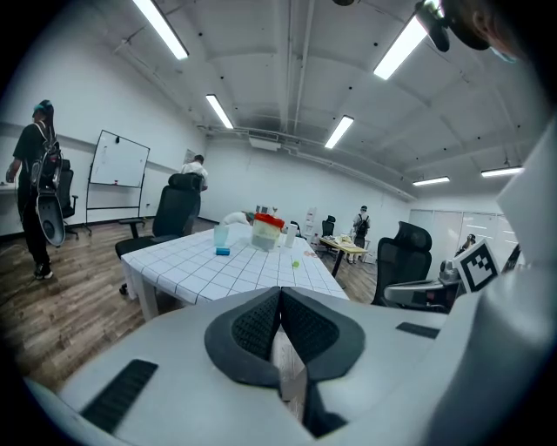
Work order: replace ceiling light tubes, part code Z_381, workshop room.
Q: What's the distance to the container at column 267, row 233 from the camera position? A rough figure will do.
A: 0.7m
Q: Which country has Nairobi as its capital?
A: Kenya
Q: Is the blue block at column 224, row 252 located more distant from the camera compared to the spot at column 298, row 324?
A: Yes
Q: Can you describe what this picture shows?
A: It shows a gripper in front of a white table with a grid pattern and a few items on it, in a large room with office chairs and several people.
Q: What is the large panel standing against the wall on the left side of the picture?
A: It is a whiteboard on a stand.
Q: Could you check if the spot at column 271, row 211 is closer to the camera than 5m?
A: Yes
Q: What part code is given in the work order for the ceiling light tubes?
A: The part code is Z_381.
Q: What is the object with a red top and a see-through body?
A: It is a clear plastic container with a red lid.
